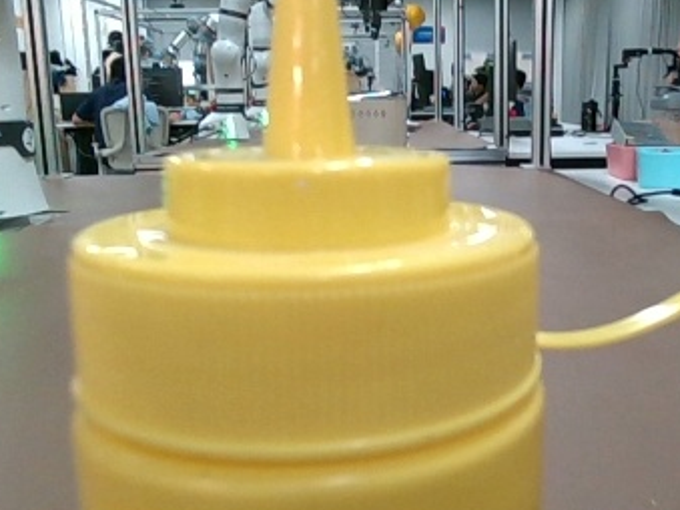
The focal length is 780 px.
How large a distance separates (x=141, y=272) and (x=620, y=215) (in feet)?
3.642

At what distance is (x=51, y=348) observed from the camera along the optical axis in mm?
598

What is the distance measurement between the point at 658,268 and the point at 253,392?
775mm

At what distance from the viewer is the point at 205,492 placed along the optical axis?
91 mm

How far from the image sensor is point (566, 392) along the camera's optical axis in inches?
18.34

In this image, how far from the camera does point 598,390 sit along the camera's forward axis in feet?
1.531

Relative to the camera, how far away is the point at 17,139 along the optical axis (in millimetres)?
1196

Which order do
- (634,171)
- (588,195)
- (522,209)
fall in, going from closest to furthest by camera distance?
(522,209)
(588,195)
(634,171)

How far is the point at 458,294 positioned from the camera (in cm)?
9.0

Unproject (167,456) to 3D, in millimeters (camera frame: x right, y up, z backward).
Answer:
(-20, -24, -93)

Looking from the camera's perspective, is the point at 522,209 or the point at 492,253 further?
the point at 522,209

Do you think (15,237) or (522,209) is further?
(522,209)

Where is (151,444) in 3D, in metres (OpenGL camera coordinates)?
(-0.022, -0.022, -0.093)

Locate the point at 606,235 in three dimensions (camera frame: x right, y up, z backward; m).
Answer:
(0.337, 0.024, -0.954)

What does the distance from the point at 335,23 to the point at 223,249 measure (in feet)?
0.110

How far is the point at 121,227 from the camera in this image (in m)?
0.104

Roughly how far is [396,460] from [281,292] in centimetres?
2.4

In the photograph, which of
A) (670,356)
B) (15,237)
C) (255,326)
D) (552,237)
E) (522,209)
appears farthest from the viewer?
(522,209)

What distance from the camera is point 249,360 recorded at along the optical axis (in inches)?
3.42

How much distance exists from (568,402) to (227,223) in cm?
40.0

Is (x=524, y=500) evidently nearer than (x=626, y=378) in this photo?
Yes

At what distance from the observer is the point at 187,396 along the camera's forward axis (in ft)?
0.294

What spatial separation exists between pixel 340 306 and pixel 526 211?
113.1cm
